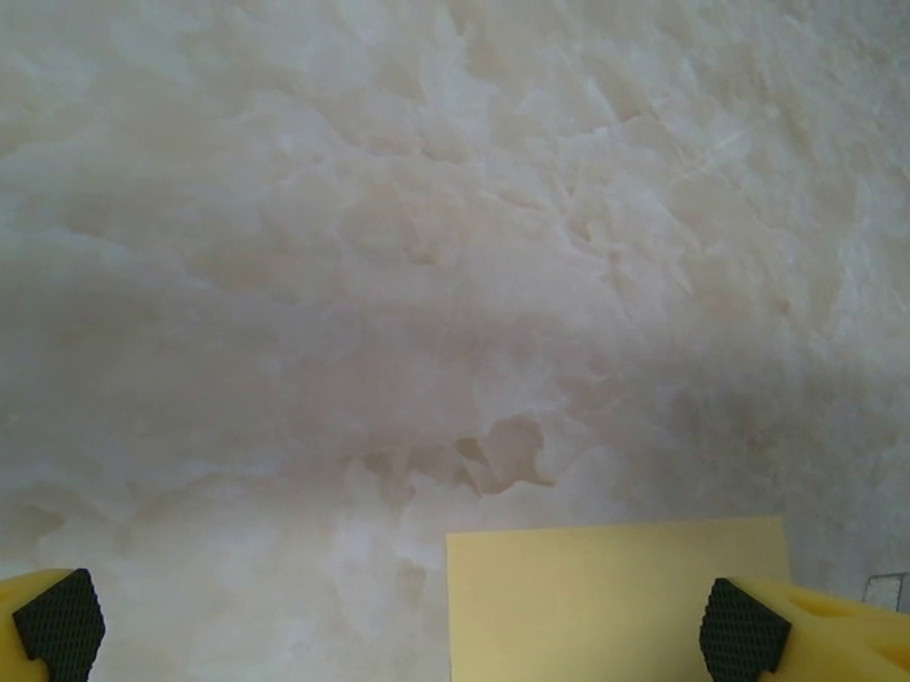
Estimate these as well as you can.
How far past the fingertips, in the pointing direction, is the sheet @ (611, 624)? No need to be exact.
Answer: 0.10 m
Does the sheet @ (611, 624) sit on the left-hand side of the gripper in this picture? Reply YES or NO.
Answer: NO
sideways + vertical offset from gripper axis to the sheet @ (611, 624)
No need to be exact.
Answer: right 0.08 m, down 0.12 m
